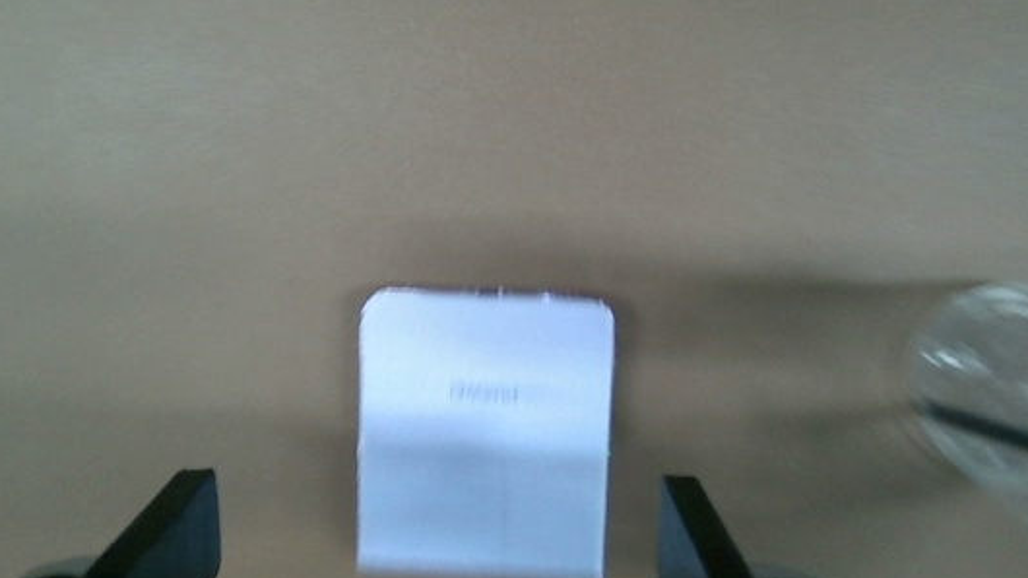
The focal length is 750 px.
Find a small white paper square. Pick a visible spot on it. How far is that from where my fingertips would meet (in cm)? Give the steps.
Where the fingertips would meet: at (446, 493), depth ≈ 16.4 cm
Small white paper square: at (483, 441), depth ≈ 21.7 cm
Forward = object depth - fingertip depth = 21.7 - 16.4 = 5.3 cm
Right of the fingertips ≈ 0.7 cm
Down from the fingertips ≈ 0.4 cm
Distance = sqrt(forward^2 + right^2 + down^2) = sqrt(5.3^2 + 0.7^2 + 0.4^2) = 5.4 cm
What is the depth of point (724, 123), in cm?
22.8
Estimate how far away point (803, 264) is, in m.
0.231
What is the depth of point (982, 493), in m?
0.235
